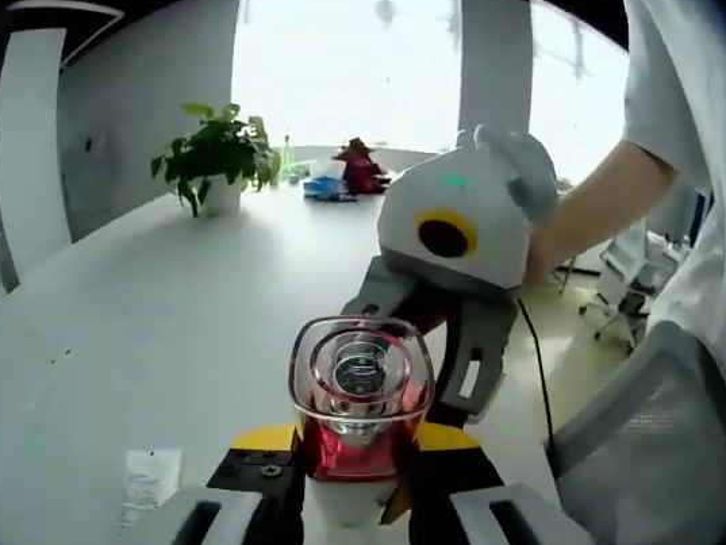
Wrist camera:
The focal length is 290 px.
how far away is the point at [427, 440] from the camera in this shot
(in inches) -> It's about 3.4 inches away.
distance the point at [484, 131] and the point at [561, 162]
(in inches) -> That's roughly 109.9 inches.
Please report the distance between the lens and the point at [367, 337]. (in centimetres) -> Close to 8.8 centimetres.
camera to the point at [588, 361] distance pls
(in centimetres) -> I'd estimate 131.1 centimetres.
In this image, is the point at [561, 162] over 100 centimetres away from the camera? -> yep
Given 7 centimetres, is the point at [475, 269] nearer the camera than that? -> nope
